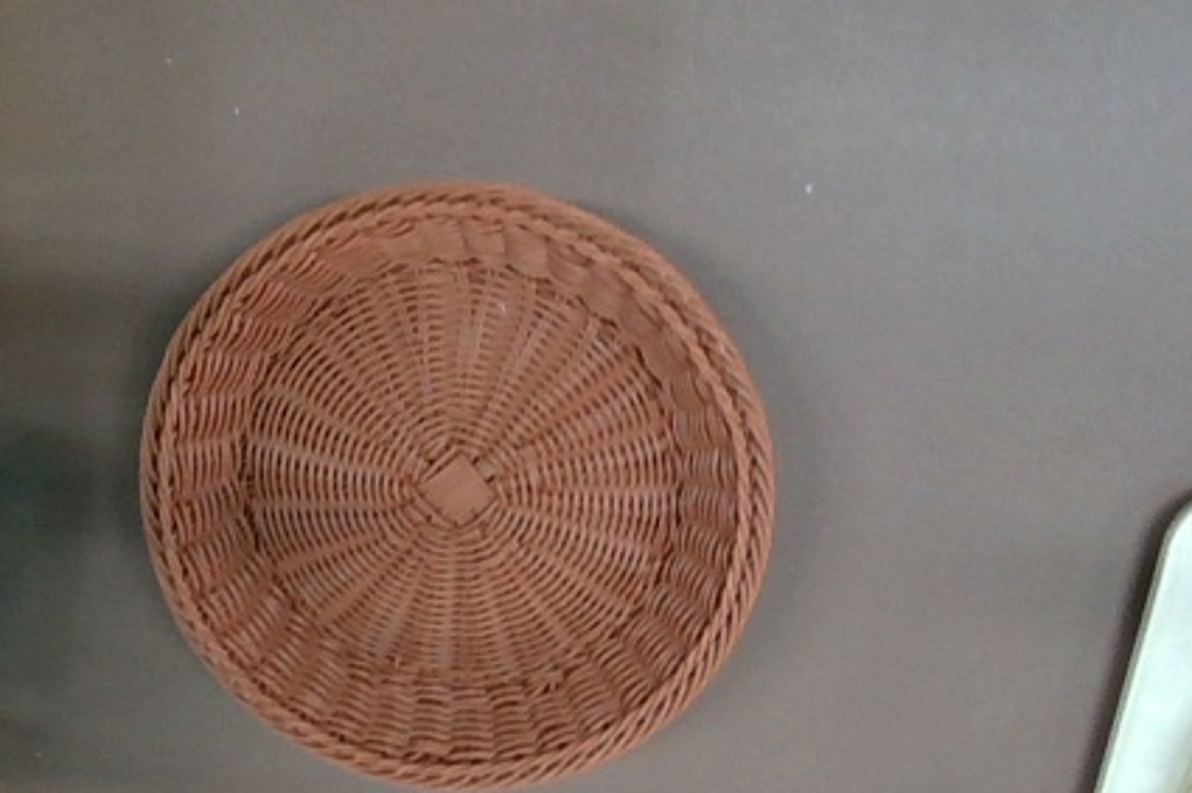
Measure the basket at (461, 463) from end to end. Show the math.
Actual span ~ 29.1 cm
Opposite edges: (141, 486), (772, 486)
Span in the image = 772 - 141 = 631 px
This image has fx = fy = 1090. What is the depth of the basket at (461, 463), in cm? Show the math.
Distance = focal length * actual span / span in the image = 1090 * 29.1 / 631 = 50.3 cm
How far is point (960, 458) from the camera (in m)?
0.523
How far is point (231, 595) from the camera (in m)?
0.548
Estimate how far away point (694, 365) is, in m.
0.468
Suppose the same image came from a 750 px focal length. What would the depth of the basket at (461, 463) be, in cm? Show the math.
Distance = focal length * actual span / span in the image = 750 * 29.1 / 631 = 34.6 cm
